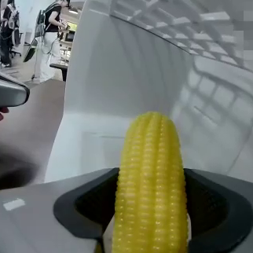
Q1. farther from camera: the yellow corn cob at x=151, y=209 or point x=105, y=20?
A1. point x=105, y=20

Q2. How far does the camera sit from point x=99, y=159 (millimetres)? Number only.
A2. 150

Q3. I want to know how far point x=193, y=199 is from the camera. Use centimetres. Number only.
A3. 8.3

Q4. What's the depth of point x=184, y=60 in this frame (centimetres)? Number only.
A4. 17.3

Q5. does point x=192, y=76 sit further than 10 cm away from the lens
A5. Yes.

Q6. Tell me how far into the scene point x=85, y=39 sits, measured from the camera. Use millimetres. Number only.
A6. 137

